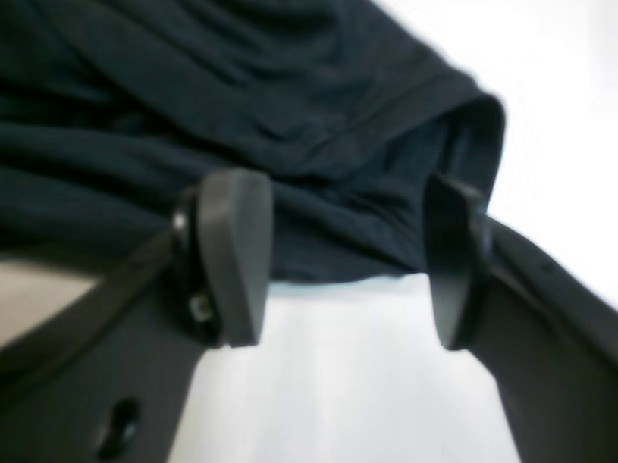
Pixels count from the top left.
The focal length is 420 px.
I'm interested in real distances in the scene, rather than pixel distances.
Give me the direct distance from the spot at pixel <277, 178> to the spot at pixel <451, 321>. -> 10 centimetres.
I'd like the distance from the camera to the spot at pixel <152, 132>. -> 18 centimetres.
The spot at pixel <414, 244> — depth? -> 18 centimetres.
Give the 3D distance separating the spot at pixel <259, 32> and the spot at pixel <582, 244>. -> 18 centimetres.
